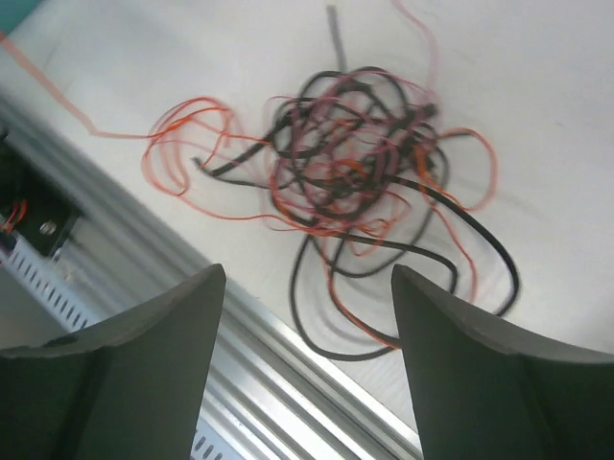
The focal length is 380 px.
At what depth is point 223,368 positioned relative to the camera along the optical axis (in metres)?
0.35

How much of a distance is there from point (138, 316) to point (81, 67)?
1.379ft

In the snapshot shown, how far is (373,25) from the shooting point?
313 millimetres

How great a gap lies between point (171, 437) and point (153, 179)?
1.050 ft

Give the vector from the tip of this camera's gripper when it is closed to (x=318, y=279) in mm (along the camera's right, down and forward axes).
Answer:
(11, 21, 176)

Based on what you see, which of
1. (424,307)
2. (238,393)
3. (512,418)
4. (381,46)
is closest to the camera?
(512,418)

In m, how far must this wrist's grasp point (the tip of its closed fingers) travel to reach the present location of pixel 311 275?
0.18

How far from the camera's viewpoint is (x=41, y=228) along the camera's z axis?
402mm

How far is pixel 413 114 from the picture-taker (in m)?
0.30

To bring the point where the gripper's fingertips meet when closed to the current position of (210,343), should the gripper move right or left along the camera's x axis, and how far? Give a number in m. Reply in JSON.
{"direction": "left", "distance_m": 0.033}

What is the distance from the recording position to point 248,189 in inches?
13.53

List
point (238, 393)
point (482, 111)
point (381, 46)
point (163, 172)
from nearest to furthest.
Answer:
point (482, 111) → point (381, 46) → point (238, 393) → point (163, 172)

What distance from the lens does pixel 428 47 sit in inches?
11.83

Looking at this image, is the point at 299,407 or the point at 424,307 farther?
the point at 299,407

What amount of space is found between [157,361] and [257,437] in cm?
29.8

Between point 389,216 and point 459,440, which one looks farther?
point 389,216

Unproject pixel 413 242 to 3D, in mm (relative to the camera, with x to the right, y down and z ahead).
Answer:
(85, 7, 304)

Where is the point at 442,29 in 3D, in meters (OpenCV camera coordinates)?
(0.108, -0.165, 0.298)

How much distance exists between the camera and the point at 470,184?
29.2 cm

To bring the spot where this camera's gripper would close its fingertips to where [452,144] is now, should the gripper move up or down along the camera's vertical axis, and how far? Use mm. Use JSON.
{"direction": "up", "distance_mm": 89}

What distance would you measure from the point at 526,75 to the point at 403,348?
0.835 ft

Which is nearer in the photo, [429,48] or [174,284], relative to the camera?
[429,48]

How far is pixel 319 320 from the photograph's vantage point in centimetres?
32.6

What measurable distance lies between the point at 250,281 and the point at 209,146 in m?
0.13

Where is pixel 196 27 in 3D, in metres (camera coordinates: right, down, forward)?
(-0.108, -0.201, 0.360)

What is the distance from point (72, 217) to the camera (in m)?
0.39

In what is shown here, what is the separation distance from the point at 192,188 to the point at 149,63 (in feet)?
0.45
